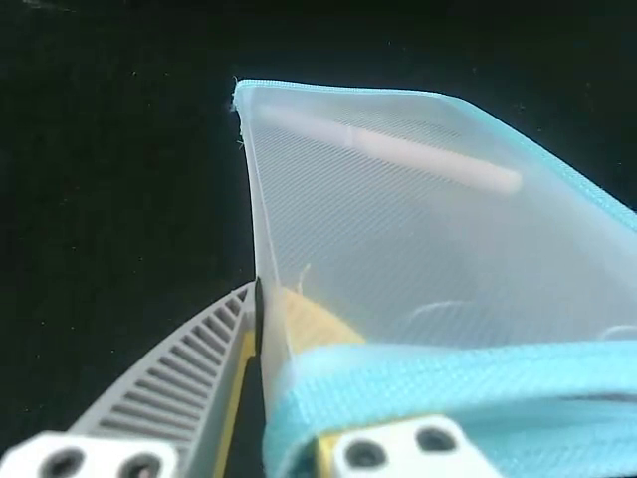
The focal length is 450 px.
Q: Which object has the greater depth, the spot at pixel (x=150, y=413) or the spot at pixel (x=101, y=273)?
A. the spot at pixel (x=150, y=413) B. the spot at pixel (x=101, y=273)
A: B
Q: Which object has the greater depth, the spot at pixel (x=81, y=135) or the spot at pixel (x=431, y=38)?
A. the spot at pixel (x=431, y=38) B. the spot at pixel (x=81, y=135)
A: A
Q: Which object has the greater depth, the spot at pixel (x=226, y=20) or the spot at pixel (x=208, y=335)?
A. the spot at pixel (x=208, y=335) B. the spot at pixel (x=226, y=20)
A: B
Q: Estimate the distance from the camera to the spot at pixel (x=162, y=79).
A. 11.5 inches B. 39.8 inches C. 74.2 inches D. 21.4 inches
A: A
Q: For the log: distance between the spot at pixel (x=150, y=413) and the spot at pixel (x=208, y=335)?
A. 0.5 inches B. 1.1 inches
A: B
